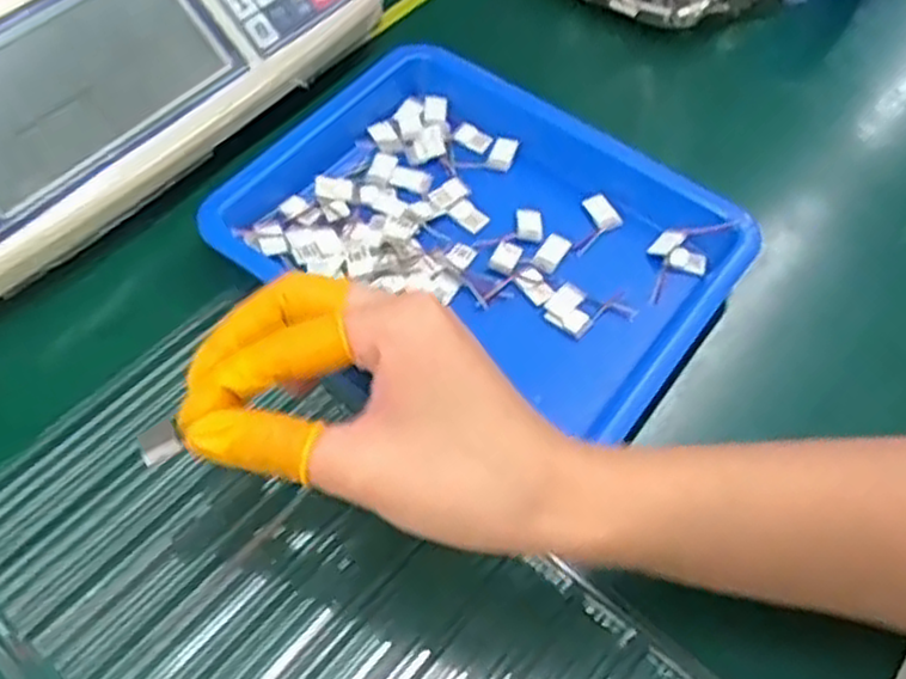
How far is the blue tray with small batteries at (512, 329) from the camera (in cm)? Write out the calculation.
Edge pixels: (285, 134), (700, 344)
Real size ≈ 22.3 cm
Size in the image = √((700 - 285)² + (344 - 134)²) = 465 px
Focal length ≈ 870 px
Distance from the camera = focal length · real size / size in the image = 870 · 22.3 / 465 = 41.7 cm
